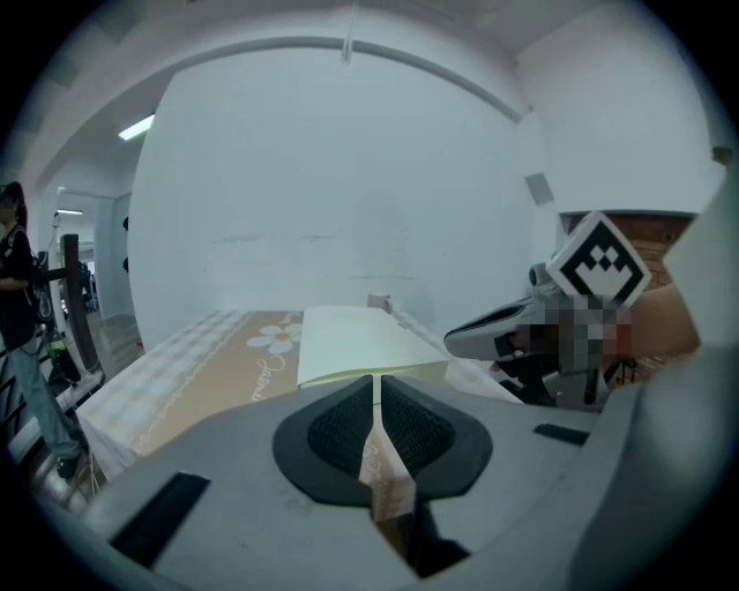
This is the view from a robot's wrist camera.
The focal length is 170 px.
is the spot at pixel x=455, y=242 nearer to camera compared to the spot at pixel x=248, y=214
True or false?
Answer: false
Which is nearest the camera out of the spot at pixel x=254, y=316 and the spot at pixel x=293, y=299?
Answer: Should be the spot at pixel x=254, y=316.
Checking: how far is the spot at pixel x=308, y=339 from my camera right now?
Answer: Roughly 311 millimetres.
Find the distance between the spot at pixel x=338, y=147 and the camera.
Answer: That's 555 millimetres.
